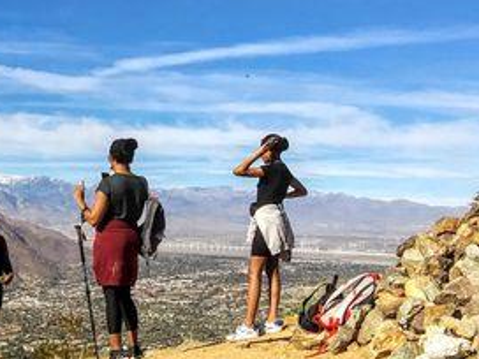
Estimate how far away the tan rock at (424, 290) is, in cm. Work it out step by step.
Edges: (403, 289), (439, 290)
True size ≈ 37.5 cm
Size in pixels = sqrt((439 - 403)^2 + (290 - 289)^2) = 36 px
Focal length ≈ 820 px
Depth = focal length * true size / size in pixels = 820 * 37.5 / 36 = 854.2 cm
